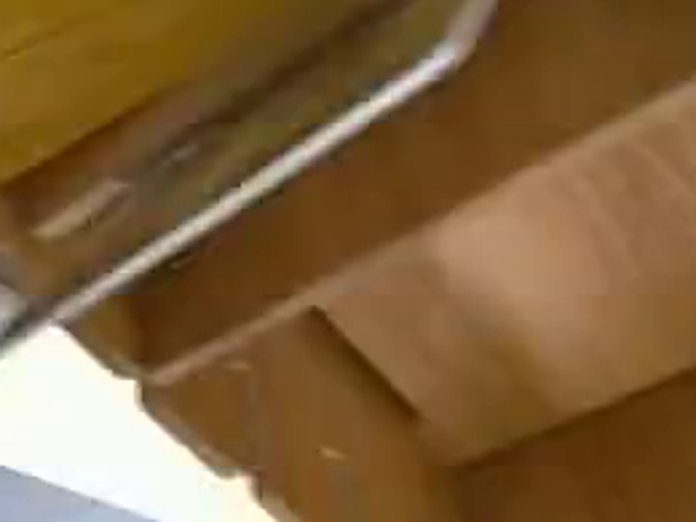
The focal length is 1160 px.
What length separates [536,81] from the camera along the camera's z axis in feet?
0.458

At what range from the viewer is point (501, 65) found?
143 millimetres

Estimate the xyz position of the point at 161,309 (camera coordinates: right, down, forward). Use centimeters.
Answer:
(-2.6, 0.7, 15.8)

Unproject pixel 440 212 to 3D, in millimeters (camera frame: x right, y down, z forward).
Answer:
(10, -5, 139)

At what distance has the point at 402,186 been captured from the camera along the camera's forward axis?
14.4cm

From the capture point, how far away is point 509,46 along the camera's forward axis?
0.471ft

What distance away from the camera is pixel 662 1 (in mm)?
135

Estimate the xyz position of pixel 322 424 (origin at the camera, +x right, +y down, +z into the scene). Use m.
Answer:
(-0.005, 0.028, 0.201)

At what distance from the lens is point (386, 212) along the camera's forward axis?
0.472 feet

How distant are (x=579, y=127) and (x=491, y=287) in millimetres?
77

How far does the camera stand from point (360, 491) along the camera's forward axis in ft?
0.660

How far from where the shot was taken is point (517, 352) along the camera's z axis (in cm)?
21.8

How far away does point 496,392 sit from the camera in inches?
8.82
